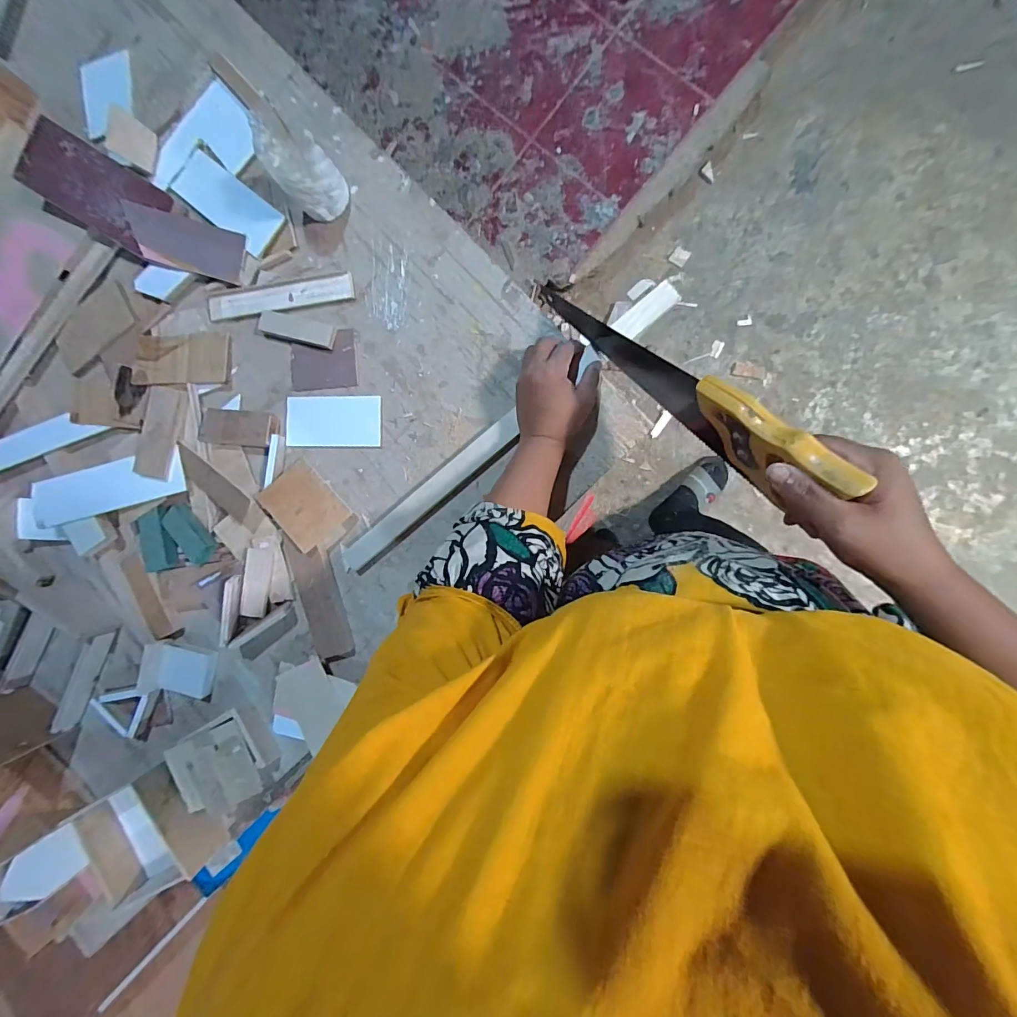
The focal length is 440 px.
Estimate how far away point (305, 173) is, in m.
0.488
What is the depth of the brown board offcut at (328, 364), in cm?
56.8
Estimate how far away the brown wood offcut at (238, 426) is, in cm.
57.8
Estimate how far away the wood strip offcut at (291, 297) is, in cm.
57.2
